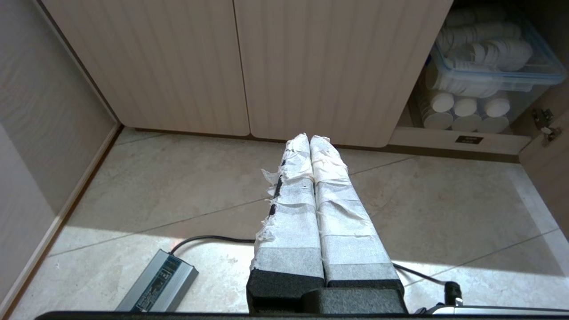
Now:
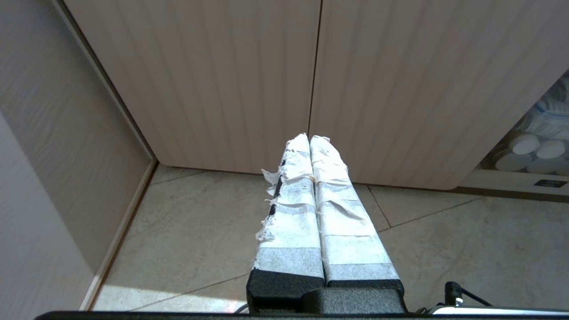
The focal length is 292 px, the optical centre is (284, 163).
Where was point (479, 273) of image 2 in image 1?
[402, 217]
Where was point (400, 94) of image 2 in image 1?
[313, 47]
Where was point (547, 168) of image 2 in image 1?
[468, 126]
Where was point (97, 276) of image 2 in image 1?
[57, 217]
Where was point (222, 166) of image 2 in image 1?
[178, 127]
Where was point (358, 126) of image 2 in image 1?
[286, 81]
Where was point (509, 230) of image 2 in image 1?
[435, 184]
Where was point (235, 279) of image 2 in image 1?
[182, 222]
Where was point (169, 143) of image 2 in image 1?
[127, 103]
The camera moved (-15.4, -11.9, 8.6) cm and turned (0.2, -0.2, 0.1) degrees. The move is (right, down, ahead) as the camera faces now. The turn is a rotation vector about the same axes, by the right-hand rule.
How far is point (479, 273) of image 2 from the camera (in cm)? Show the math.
In image 1: (402, 217)
Lens distortion: small
Without the rotation = (402, 217) rotated by (-0.2, 0.2, -0.1) degrees = (403, 218)
Disparity in x = 403 - 479 = -76 px
Pixels from centre = 403 - 284 = 119 px
Depth = (focal length * move right - pixels from centre * move ahead) / disparity = (292 * (-15.4) - 119 * 8.6) / (-76) = (-4496.8 - 1023.4) / (-76) = -5520.2 / (-76) = 72.6 cm
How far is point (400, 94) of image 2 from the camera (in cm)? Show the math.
In image 1: (313, 47)
Lens distortion: small
Without the rotation = (313, 47) rotated by (-0.2, 0.2, -0.1) degrees = (314, 48)
Disparity in x = 314 - 400 = -86 px
Pixels from centre = 314 - 284 = 30 px
Depth = (focal length * move right - pixels from centre * move ahead) / disparity = (292 * (-15.4) - 30 * 8.6) / (-86) = (-4496.8 - 258) / (-86) = -4754.8 / (-86) = 55.3 cm
